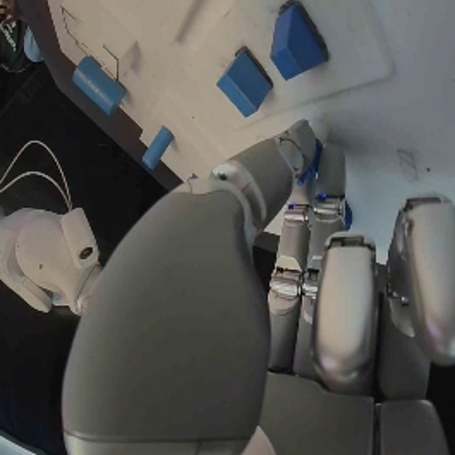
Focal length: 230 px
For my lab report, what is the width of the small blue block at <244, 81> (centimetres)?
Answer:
~2.0 cm
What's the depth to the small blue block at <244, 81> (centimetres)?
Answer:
~10.0 cm
